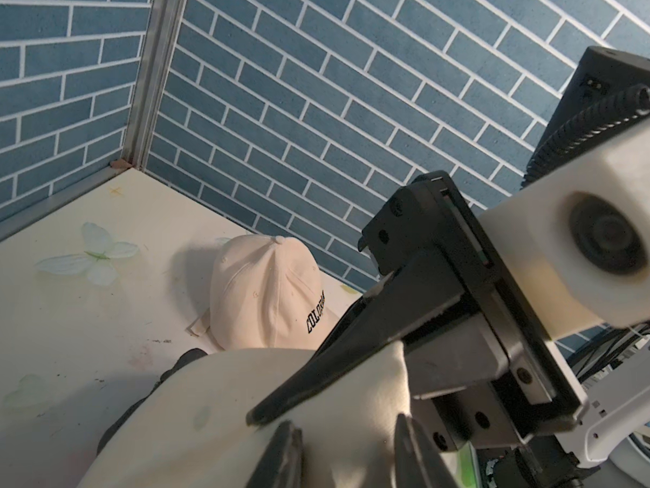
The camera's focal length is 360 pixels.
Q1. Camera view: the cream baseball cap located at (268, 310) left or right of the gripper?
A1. Left

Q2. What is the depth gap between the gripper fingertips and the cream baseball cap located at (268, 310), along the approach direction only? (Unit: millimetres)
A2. About 316 millimetres

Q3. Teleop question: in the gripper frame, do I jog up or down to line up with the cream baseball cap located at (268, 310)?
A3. Down

